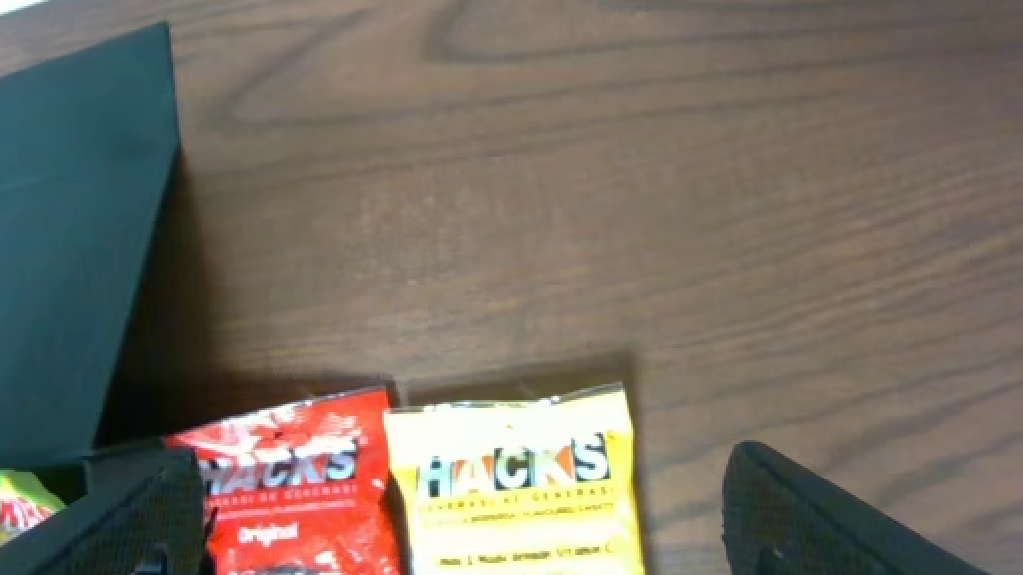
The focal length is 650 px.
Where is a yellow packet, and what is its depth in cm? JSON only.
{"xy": [510, 468], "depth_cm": 29.1}
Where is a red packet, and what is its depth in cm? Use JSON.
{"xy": [293, 458], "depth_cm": 32.3}
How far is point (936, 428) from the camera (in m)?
0.27
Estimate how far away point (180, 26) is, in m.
0.39
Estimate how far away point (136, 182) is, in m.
0.37
